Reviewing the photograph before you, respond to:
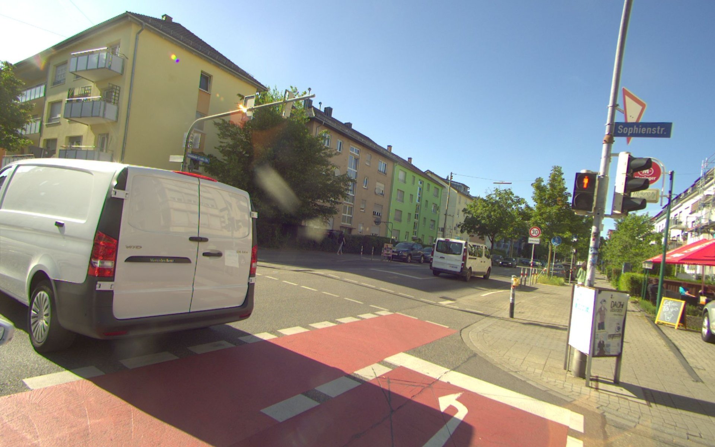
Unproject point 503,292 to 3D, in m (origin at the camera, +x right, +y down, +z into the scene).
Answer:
(6.14, 2.42, 15.66)

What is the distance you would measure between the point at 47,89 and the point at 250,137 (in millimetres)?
19282

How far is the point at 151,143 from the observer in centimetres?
2320

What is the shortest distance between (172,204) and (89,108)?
23775 mm

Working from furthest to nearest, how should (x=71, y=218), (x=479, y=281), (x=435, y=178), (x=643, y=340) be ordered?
(x=435, y=178) > (x=479, y=281) > (x=643, y=340) > (x=71, y=218)

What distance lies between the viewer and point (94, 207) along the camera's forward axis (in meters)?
3.23

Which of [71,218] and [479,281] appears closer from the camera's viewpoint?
[71,218]

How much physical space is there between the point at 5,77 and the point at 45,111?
756 cm

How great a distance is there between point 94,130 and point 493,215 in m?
44.3

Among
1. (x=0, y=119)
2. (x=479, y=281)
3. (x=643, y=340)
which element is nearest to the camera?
(x=643, y=340)

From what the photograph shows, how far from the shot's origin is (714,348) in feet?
27.8

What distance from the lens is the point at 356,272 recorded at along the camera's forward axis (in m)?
15.5

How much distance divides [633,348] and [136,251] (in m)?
8.86

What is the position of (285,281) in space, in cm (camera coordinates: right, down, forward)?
(-205, 128, 1015)

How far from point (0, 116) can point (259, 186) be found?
59.5 feet

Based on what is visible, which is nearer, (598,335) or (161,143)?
(598,335)

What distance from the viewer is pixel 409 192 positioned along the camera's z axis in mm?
54601

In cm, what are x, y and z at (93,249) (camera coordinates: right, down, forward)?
(-221, 12, 305)

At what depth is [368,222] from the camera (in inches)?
1816

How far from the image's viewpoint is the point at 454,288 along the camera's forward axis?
49.3 ft

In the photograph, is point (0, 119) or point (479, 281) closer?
point (479, 281)

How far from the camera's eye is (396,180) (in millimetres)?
50946

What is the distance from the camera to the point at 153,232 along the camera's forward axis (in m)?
3.22
